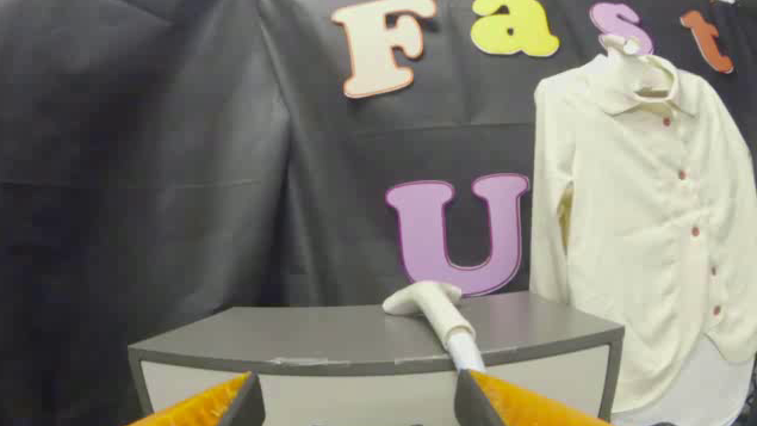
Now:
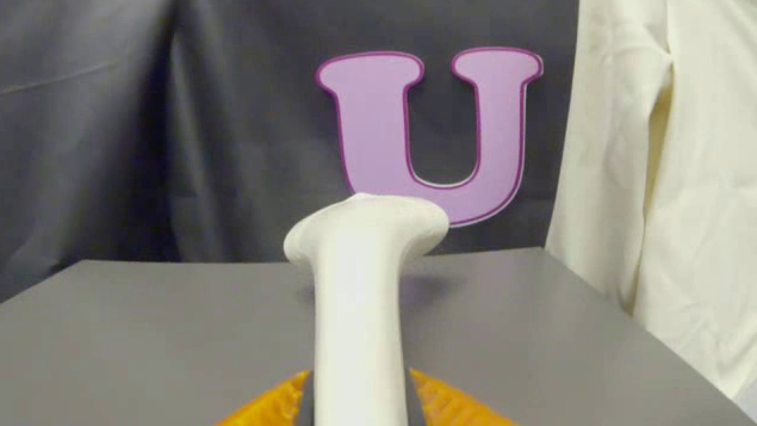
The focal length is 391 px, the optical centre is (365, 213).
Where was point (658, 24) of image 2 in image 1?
[567, 161]
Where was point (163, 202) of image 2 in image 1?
[279, 277]
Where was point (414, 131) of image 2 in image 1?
[448, 233]
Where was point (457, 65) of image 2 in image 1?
[475, 187]
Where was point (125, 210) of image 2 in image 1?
[260, 278]
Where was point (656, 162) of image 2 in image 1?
[570, 232]
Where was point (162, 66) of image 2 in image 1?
[284, 184]
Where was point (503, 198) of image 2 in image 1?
[509, 273]
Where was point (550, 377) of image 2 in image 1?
[521, 322]
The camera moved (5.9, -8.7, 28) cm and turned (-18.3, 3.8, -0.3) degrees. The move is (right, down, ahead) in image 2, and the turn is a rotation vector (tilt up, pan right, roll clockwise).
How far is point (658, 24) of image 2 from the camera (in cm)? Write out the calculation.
Match in image 1: (567, 161)
Lens distortion: too large to triangulate
Depth by eye ≈ 17.5 cm
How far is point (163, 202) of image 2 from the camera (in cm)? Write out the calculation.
Match in image 1: (279, 277)
Lens distortion: too large to triangulate
Depth by eye ≈ 51.6 cm
